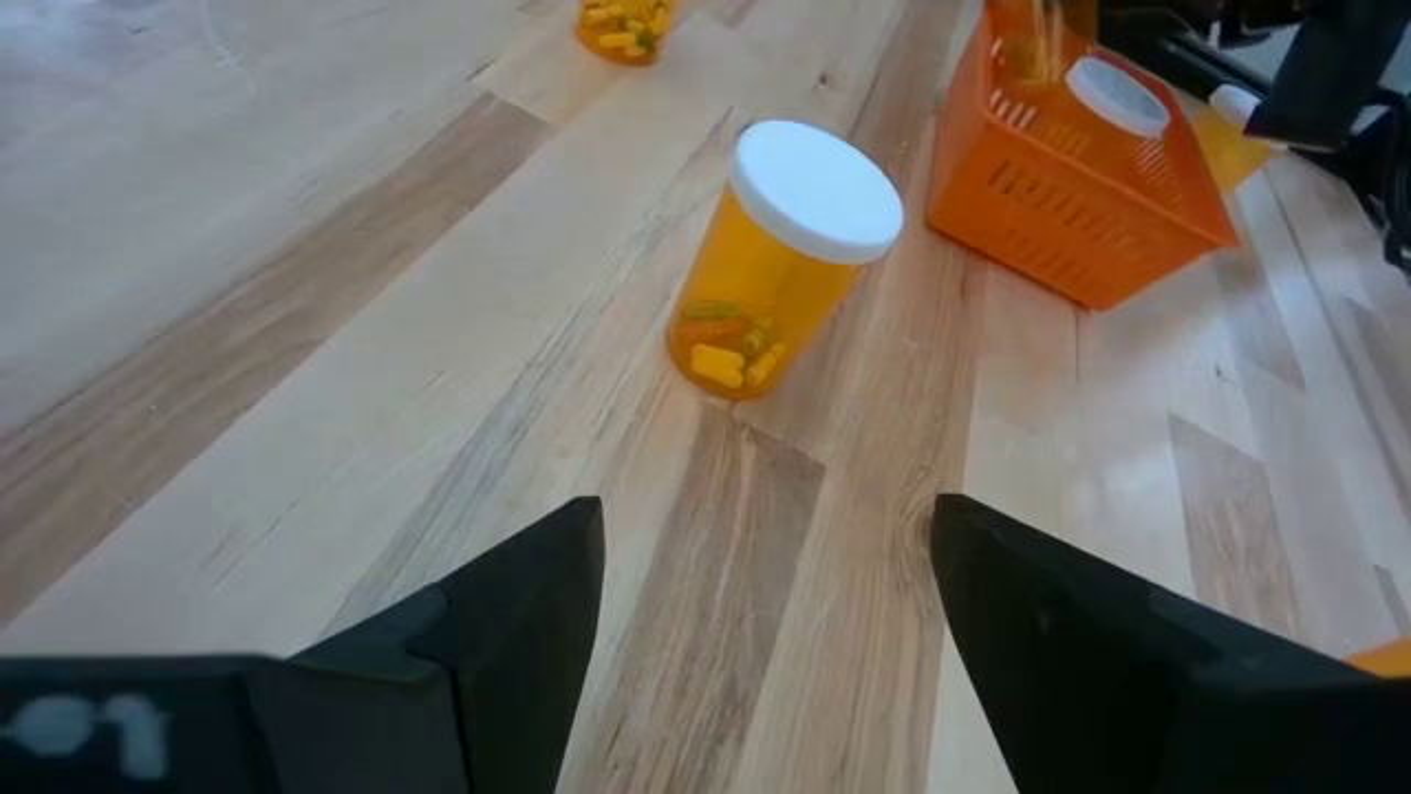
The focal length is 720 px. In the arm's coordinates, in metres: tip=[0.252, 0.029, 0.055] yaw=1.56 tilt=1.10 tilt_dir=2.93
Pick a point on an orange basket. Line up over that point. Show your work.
Orange basket: pixel (1094, 219)
Where the gripper would land: (649, 677)
Gap right in the image ≈ 0.156 m
Gap up in the image ≈ 0.181 m
Image right, in the arm's axes = (cos(yaw), sin(yaw)) = (cos(1.56), sin(1.56)) = (0.011, 1.000)
Image up, in the arm's axes = (-sin(yaw), cos(yaw)) = (-1.000, 0.011)
Move = gap right × image right + gap up × image up = 0.156 × (0.011, 1.000) + 0.181 × (-1.000, 0.011) = (-0.179, 0.158) m
Target = tip + move = (0.252, 0.029) + (-0.179, 0.158) = (0.073, 0.187) m
Length of the move = √((-0.179)² + 0.158²) = 0.239 m
Lined up to begin with (within 0.02 m)? 0.239 ≥ 0.02, so no
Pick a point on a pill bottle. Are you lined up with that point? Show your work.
Pill bottle: pixel (805, 223)
Where the gripper would land: (649, 677)
Gap right in the image ≈ 0.010 m
Gap up in the image ≈ 0.078 m
Image right, in the arm's axes = (cos(yaw), sin(yaw)) = (cos(1.56), sin(1.56)) = (0.011, 1.000)
Image up, in the arm's axes = (-sin(yaw), cos(yaw)) = (-1.000, 0.011)
Move = gap right × image right + gap up × image up = 0.010 × (0.011, 1.000) + 0.078 × (-1.000, 0.011) = (-0.078, 0.011) m
Target = tip + move = (0.252, 0.029) + (-0.078, 0.011) = (0.174, 0.040) m
Length of the move = √((-0.078)² + 0.011²) = 0.079 m
Lined up (within 0.02 m)? 0.079 ≥ 0.02, so no
